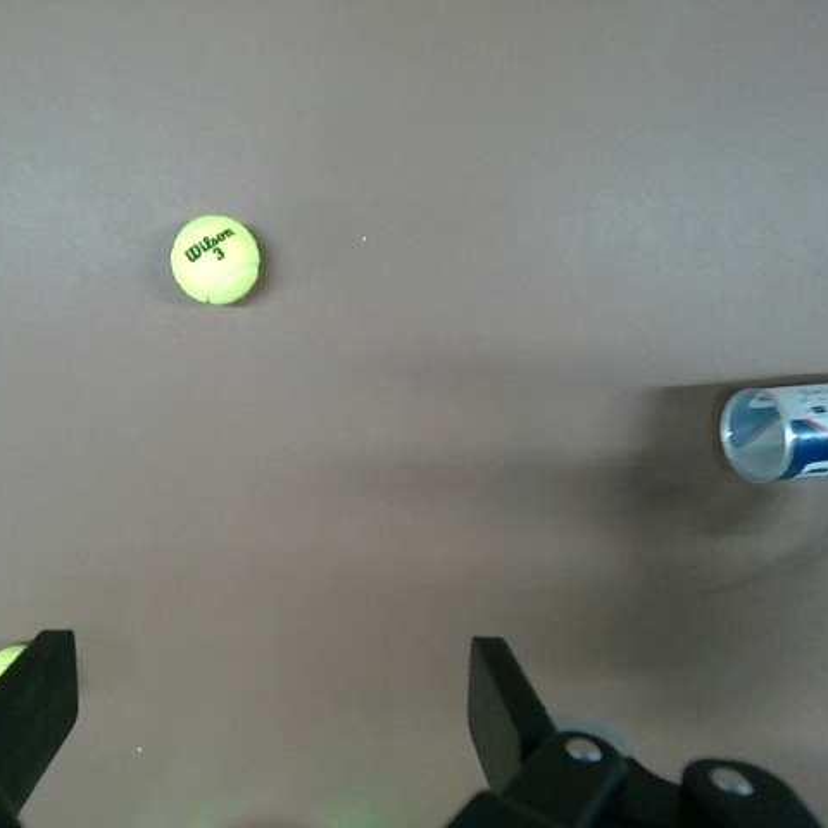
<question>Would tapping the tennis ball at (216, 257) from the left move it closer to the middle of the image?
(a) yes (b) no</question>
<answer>(a) yes</answer>
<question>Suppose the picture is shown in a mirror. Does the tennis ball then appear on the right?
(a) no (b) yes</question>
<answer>(b) yes</answer>
